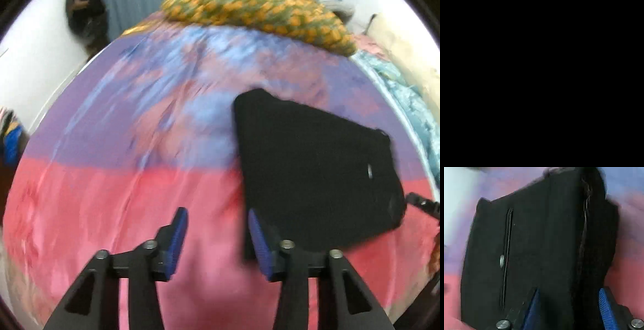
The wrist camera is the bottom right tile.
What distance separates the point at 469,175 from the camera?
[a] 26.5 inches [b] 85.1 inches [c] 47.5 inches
b
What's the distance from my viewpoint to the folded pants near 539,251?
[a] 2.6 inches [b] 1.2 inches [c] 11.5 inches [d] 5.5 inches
d
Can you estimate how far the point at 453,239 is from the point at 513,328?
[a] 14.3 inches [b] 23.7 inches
b
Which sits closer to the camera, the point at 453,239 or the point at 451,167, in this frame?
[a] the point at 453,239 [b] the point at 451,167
a
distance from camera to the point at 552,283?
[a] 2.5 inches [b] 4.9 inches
b
